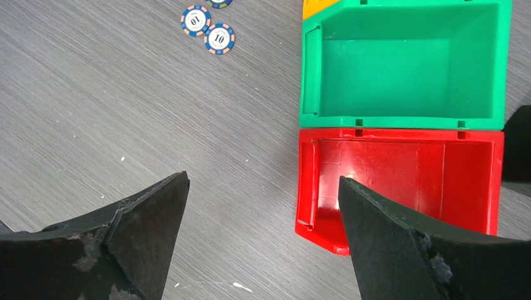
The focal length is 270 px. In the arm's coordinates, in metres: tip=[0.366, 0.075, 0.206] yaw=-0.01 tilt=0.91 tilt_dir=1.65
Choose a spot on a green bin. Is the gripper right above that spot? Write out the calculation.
Green bin: pixel (404, 59)
Where the gripper would land: (282, 168)
Offset right in the image ≈ 0.145 m
Offset up in the image ≈ 0.129 m
Image right, in the arm's axes = (cos(yaw), sin(yaw)) = (cos(-0.01), sin(-0.01)) = (1.000, -0.010)
Image up, in the arm's axes = (-sin(yaw), cos(yaw)) = (0.010, 1.000)
Move = offset right × image right + offset up × image up = 0.145 × (1.000, -0.010) + 0.129 × (0.010, 1.000) = (0.146, 0.128) m
Goal = tip + move = (0.366, 0.075) + (0.146, 0.128) = (0.512, 0.203) m
Distance to move = √(0.146² + 0.128²) = 0.194 m
Lined up (within 0.02 m)? 0.194 ≥ 0.02, so no
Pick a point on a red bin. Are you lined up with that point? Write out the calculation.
Red bin: pixel (432, 169)
Where the gripper would land: (282, 168)
Offset right in the image ≈ 0.176 m
Offset up in the image ≈ 0.000 m
Image right, in the arm's axes = (cos(yaw), sin(yaw)) = (cos(-0.01), sin(-0.01)) = (1.000, -0.010)
Image up, in the arm's axes = (-sin(yaw), cos(yaw)) = (0.010, 1.000)
Move = offset right × image right + offset up × image up = 0.176 × (1.000, -0.010) + 0.000 × (0.010, 1.000) = (0.176, -0.002) m
Goal = tip + move = (0.366, 0.075) + (0.176, -0.002) = (0.542, 0.073) m
Distance to move = √(0.176² + (-0.002)²) = 0.176 m
Lined up (within 0.02 m)? 0.176 ≥ 0.02, so no
